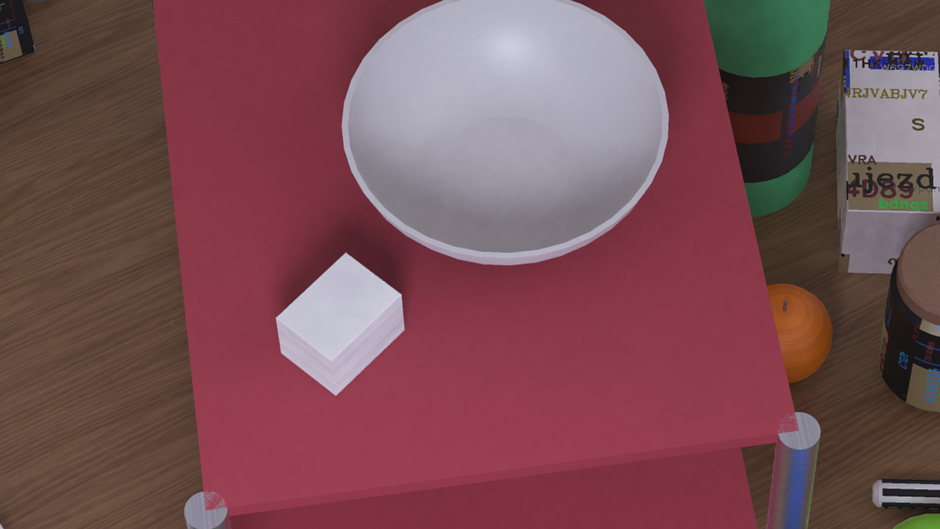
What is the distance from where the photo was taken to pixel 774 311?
6.302ft

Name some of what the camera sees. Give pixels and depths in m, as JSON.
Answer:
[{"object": "box", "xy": [886, 155], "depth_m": 1.961}, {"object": "block", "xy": [341, 323], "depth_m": 1.477}]

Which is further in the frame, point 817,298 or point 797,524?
point 817,298

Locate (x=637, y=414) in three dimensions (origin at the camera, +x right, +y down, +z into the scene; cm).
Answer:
(7.9, 7.1, 148.5)

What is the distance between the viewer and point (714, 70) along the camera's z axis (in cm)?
159.1

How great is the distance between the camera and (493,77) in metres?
1.580

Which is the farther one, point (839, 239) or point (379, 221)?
point (839, 239)

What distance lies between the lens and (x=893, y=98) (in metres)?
1.985

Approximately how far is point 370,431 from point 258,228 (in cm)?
12.9

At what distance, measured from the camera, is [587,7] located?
1.557 metres

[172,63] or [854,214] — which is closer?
[172,63]

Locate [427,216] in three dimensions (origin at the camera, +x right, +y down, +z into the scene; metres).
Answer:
(-0.021, -0.024, 1.538)

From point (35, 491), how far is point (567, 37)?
1.790 ft

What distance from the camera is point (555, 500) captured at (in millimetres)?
1686

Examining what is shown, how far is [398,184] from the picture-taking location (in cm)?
154.3

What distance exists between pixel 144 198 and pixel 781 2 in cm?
46.3

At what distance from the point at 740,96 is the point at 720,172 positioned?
363 mm

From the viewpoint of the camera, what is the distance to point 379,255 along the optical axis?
1.537m
